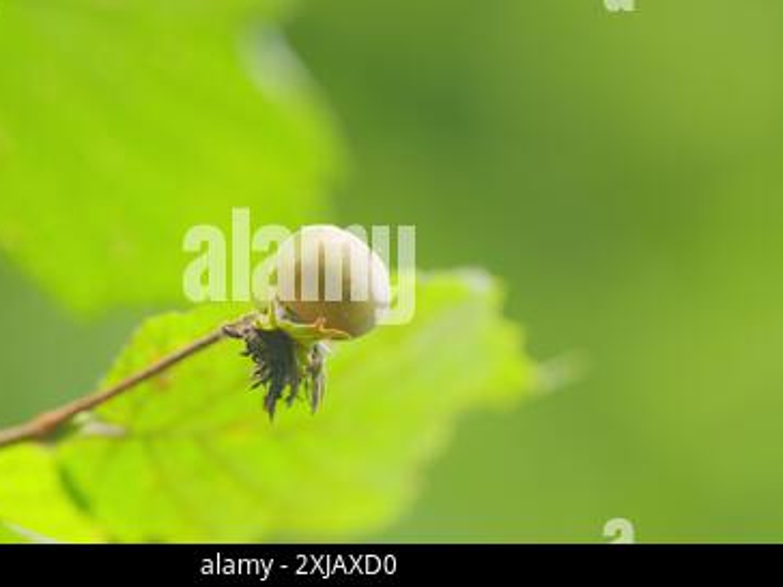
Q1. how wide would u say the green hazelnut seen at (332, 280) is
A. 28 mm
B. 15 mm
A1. B

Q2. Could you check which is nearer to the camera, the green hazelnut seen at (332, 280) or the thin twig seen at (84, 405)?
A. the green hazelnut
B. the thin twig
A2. A

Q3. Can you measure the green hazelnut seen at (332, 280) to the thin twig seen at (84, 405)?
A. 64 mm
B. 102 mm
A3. A

